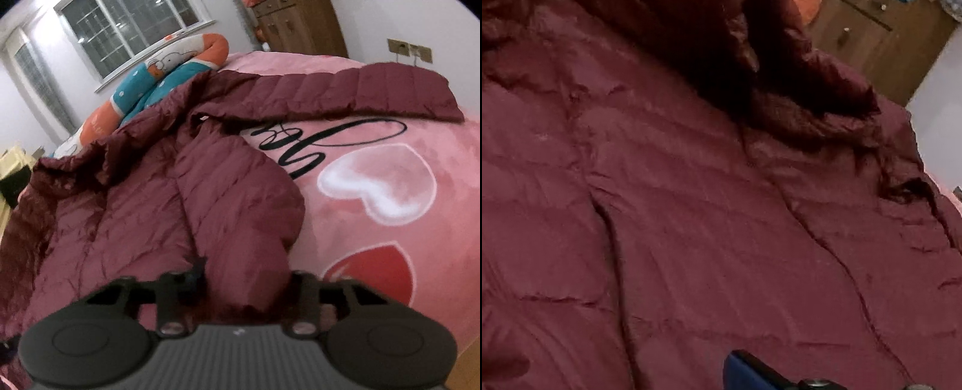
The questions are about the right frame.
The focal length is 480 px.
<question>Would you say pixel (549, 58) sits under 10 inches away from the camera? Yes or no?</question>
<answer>No</answer>
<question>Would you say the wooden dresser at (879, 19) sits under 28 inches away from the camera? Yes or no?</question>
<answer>No</answer>
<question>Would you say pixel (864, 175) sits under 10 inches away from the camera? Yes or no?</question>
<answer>No</answer>
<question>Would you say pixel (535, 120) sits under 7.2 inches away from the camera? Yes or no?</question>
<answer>No</answer>
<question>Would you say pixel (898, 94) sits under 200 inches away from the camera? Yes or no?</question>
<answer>Yes</answer>
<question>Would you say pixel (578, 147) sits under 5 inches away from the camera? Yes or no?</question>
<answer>No</answer>
